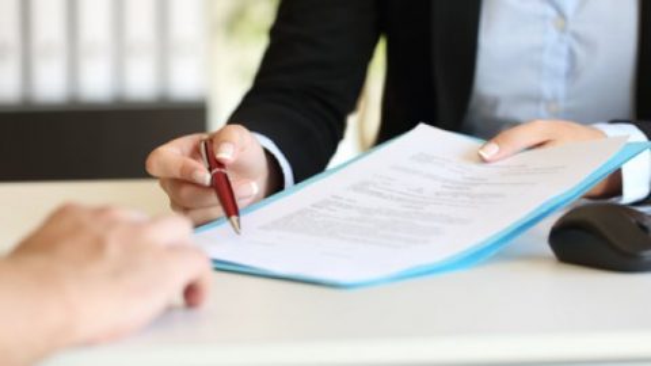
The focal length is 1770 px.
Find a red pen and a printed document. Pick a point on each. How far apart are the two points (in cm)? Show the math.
Red pen: at (221, 185), depth ≈ 149.8 cm
Printed document: at (399, 206), depth ≈ 145.8 cm
Difference in the image plane ≈ 15.0 cm
Depth difference = 149.8 − 145.8 = 4.0 cm
Distance = √(difference in the image plane² + depth difference²) = √(15.0² + 4.0²) = 15.5 cm
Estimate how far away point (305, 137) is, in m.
1.869
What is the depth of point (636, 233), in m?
1.359
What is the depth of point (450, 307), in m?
1.250
